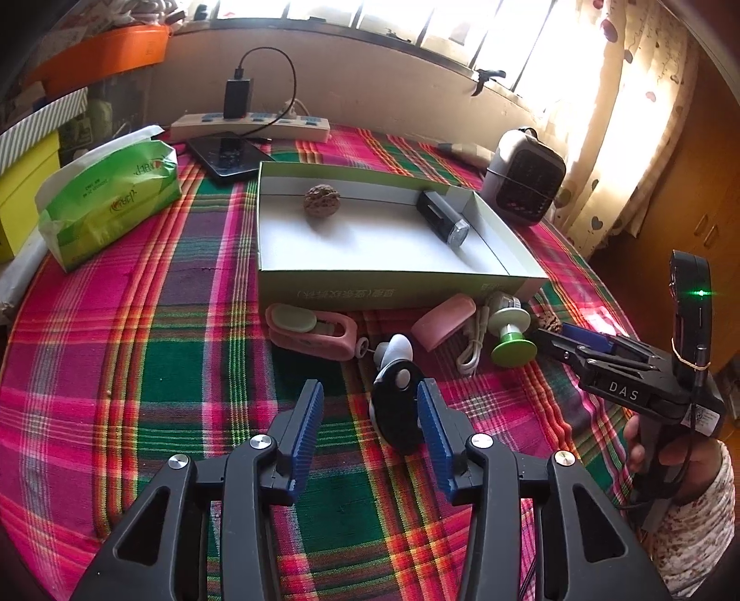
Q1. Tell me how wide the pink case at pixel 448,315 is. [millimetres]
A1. 19 mm

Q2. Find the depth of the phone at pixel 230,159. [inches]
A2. 10.1 in

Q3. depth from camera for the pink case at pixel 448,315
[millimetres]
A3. 171 mm

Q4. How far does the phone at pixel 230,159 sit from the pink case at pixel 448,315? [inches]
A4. 11.1 in

